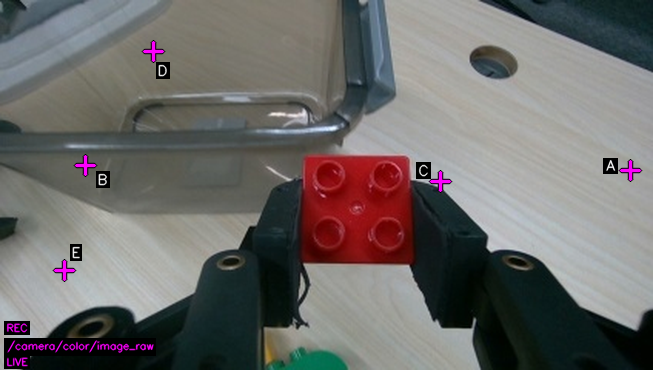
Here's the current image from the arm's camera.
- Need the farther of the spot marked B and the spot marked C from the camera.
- the spot marked C
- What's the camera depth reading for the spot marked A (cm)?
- 29.4 cm
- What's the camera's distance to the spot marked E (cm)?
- 25.8 cm
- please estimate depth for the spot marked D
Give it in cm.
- 29.4 cm
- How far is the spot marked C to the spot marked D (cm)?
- 27.6 cm
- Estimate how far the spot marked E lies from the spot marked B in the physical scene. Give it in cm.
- 13.1 cm
